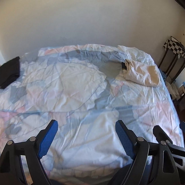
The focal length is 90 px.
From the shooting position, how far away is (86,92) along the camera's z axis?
44.2 cm

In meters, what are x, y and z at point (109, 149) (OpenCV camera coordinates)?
(0.070, 0.225, 0.294)

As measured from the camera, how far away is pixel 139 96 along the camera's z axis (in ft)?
1.480

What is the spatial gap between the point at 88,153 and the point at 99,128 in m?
0.114

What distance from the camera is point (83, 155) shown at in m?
0.269

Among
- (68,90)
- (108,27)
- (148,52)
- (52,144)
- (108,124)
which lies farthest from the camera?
(148,52)

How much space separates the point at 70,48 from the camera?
1.792 ft

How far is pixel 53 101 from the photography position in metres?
0.396

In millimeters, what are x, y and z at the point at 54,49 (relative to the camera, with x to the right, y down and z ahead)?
(-271, -319, 536)

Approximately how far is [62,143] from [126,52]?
704mm

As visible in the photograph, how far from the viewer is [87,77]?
19.82 inches

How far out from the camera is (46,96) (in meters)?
0.406

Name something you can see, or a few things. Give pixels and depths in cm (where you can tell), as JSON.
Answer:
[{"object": "checkered cloth", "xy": [177, 46]}, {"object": "wrinkled duvet", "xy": [73, 85], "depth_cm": 46.2}]

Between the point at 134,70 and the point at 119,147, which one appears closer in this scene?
the point at 119,147

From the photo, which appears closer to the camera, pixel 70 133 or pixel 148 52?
pixel 70 133

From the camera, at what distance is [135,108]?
0.411 m

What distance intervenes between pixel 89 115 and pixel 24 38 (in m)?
1.063

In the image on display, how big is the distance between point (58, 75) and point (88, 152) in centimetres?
43.6
